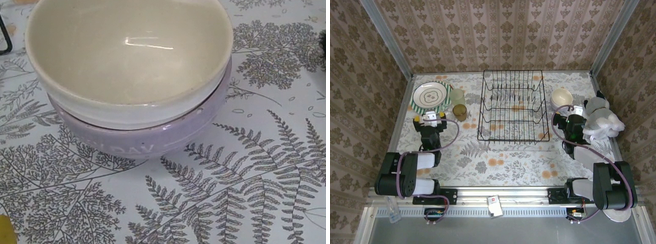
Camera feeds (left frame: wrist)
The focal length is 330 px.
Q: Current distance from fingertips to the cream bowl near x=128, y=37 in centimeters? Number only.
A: 16.4
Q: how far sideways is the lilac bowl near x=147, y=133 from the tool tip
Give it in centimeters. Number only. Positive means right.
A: -1.5
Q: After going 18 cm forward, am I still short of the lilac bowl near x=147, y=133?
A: no
